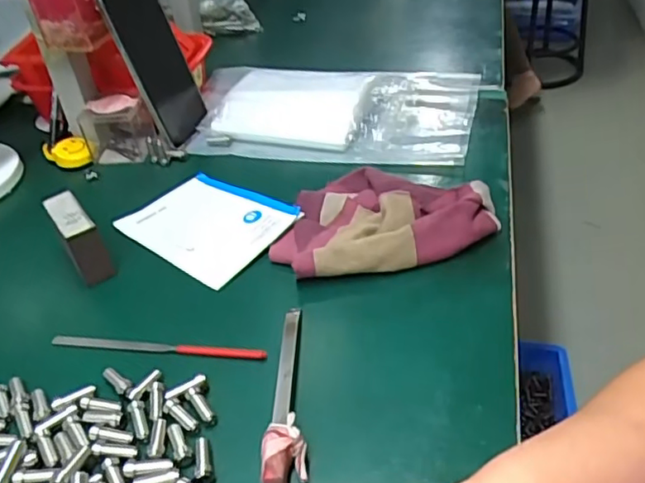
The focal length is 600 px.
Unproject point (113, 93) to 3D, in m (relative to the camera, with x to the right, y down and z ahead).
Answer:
(-0.229, -0.163, 0.665)

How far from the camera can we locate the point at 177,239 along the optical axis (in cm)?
52.8

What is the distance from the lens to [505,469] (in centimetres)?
25.6

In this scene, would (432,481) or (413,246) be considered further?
(413,246)

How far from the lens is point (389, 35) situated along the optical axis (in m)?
1.015

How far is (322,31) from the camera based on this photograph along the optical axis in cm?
102.7

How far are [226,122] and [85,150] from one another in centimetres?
15.1

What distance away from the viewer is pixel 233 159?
632mm

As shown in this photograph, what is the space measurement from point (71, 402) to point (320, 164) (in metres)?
0.329

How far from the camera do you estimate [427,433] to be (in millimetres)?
349

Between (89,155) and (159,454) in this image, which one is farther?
(89,155)

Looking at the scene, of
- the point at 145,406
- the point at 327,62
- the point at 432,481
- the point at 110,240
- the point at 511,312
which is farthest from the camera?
the point at 327,62

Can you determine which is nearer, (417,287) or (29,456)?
(29,456)

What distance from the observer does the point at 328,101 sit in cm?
63.3

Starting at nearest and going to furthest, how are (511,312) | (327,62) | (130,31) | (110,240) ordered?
(511,312) < (110,240) < (130,31) < (327,62)

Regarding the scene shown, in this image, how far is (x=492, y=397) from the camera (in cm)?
36.5

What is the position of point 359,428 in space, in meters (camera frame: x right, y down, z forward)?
(0.021, 0.109, 0.352)

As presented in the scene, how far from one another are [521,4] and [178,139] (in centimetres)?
228.2

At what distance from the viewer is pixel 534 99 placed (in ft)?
7.532

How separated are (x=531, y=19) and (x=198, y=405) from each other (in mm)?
2605

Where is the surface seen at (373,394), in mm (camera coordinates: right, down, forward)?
(31, 94, 372)

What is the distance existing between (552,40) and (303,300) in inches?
102.84

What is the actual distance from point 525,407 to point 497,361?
897 mm
